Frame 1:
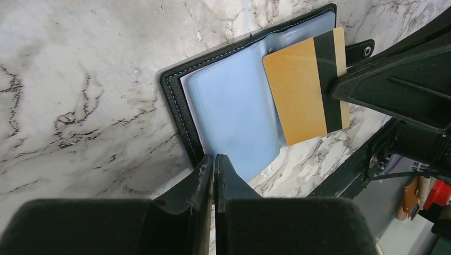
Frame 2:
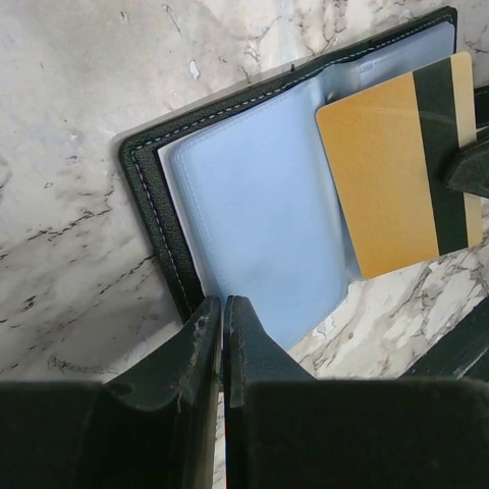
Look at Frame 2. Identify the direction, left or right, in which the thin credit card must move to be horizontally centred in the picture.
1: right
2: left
2

